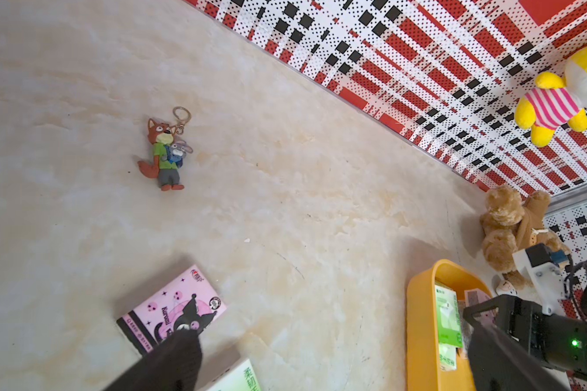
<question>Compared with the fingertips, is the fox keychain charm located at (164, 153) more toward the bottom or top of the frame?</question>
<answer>The fox keychain charm located at (164, 153) is nearer the top of the frame than the fingertips.</answer>
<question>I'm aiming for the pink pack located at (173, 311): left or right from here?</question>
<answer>To reach the pink pack located at (173, 311), the hand has to go left.</answer>
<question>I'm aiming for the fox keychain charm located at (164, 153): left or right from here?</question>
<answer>To reach the fox keychain charm located at (164, 153), the hand has to go left.</answer>
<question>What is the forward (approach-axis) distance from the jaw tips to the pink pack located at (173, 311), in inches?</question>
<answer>The axial distance from the jaws to the pink pack located at (173, 311) is 4.7 in.</answer>
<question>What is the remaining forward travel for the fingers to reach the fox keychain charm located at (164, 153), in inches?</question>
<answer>In the gripper's forward direction, the gap from the tips to the fox keychain charm located at (164, 153) measures 9.3 in.</answer>
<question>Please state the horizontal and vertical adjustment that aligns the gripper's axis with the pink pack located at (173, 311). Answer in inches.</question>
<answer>The sideways and vertical offset from the gripper's axis to the pink pack located at (173, 311) is 5.6 in left and 5.1 in down.</answer>
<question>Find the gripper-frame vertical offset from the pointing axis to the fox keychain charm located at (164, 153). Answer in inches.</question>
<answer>The up/down move of the end effector in its own frame that lines it up with the fox keychain charm located at (164, 153) is 1.4 in down.</answer>
